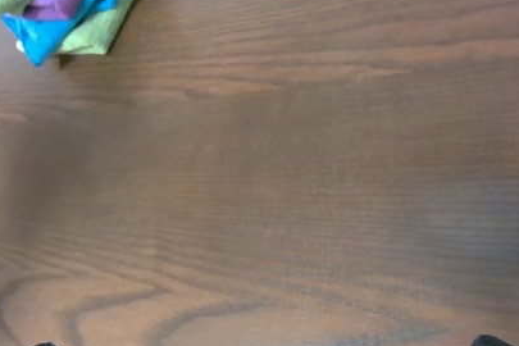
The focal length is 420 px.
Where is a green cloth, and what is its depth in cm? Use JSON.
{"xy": [90, 37], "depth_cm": 47.7}
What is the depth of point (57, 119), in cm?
47.7
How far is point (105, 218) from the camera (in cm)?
38.0
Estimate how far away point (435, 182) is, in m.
0.261
